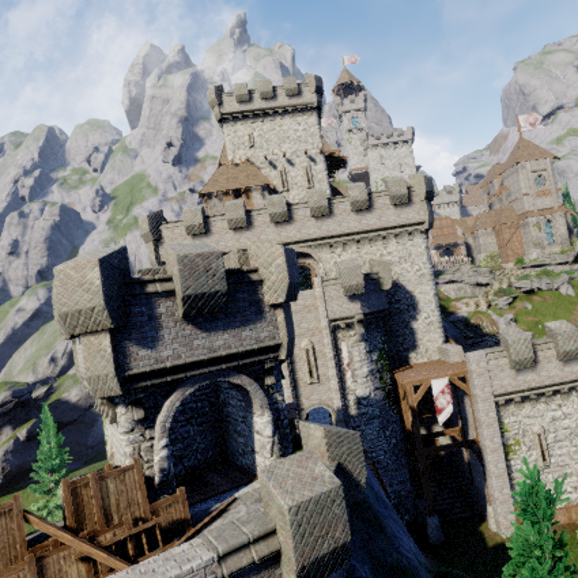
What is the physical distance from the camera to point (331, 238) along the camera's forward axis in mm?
31999

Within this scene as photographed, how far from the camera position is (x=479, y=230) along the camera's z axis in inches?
2813

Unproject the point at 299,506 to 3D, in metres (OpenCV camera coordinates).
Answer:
(0.26, 4.32, 8.77)

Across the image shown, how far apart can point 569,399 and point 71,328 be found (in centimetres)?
2690

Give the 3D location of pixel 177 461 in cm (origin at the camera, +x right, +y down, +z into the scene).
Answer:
(-402, 637, 1680)

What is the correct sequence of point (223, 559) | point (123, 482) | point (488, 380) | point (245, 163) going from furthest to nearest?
point (245, 163) > point (488, 380) > point (123, 482) > point (223, 559)

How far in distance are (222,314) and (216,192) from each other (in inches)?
1229

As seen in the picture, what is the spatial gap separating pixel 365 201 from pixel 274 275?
19278 mm

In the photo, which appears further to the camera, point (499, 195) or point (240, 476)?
point (499, 195)

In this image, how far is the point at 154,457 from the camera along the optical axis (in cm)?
1266

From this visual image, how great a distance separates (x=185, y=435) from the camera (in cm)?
1704

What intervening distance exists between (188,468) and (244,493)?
12.4 ft

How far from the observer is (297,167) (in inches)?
1771

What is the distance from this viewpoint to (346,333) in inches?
1093

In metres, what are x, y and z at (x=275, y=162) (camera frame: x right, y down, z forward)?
(-1.22, -13.08, 45.10)

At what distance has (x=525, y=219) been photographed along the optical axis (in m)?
66.3

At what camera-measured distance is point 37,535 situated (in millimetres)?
11228

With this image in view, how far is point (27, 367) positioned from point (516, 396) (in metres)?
78.5

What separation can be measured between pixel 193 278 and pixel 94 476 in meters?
5.49

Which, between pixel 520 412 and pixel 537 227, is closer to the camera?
pixel 520 412

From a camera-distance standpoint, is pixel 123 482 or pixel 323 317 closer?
pixel 123 482

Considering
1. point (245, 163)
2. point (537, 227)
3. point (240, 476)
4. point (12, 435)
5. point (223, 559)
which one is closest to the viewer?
point (223, 559)

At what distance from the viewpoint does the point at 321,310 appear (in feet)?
90.4
